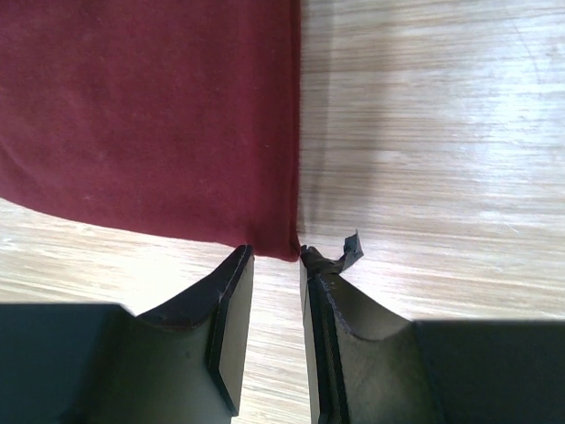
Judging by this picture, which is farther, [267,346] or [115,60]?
[267,346]

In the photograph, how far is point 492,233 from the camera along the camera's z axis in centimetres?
13.5

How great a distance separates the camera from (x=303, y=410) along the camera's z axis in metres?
0.246

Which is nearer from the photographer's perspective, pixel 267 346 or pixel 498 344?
pixel 498 344

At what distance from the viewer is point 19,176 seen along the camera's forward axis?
0.179 meters

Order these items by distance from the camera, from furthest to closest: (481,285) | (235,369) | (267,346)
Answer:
1. (267,346)
2. (481,285)
3. (235,369)

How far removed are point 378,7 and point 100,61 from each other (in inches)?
4.12

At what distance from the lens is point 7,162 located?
177 mm

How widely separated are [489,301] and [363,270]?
5.4 cm

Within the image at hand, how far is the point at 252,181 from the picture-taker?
5.60 inches

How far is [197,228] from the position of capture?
16.1cm

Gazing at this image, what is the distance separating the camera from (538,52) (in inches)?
3.98

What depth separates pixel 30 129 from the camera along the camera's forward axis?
16.3 centimetres

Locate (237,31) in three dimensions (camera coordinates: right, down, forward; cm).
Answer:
(-1.5, -5.9, 11.6)

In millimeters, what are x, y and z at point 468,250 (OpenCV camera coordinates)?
(74, 15, 142)

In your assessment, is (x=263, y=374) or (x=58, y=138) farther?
(x=263, y=374)

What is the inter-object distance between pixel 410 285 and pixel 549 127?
0.082m

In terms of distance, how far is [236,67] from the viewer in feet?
0.401

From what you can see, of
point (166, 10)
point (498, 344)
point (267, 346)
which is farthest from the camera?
point (267, 346)

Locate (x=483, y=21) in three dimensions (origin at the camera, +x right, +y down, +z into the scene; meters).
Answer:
(0.057, -0.055, 0.101)

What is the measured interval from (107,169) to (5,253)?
159 mm

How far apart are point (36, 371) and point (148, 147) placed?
0.416 feet

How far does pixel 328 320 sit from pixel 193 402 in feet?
0.100
